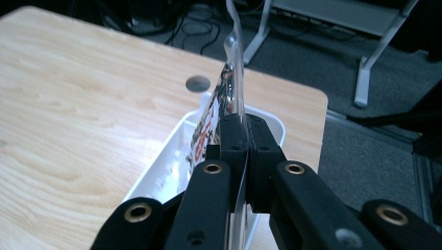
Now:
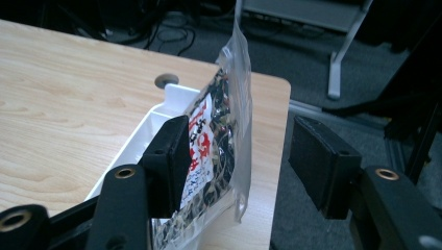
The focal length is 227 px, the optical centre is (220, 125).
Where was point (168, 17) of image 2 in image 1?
[194, 9]
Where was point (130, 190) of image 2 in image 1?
on the gripper
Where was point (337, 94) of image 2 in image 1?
[364, 102]
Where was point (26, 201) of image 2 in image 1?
[57, 200]
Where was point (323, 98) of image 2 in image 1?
[349, 105]
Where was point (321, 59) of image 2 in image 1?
[349, 64]
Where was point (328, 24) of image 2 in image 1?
[362, 27]
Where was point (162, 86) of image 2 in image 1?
[193, 89]
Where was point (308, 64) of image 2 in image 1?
[335, 67]
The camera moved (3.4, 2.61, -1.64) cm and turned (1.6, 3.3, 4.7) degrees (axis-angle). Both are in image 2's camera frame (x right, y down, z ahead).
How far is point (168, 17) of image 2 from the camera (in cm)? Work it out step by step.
In image 1: (194, 9)
Lens distortion: small
Without the rotation = (194, 9) rotated by (-1.6, -3.3, -4.7) degrees = (172, 19)
Shift in x = 172 − 168 = 4 px, too small to triangulate
Depth ≈ 185.6 cm
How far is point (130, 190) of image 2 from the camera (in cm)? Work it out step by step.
In image 1: it moves with the camera, so can't triangulate
Depth ≈ 6.2 cm
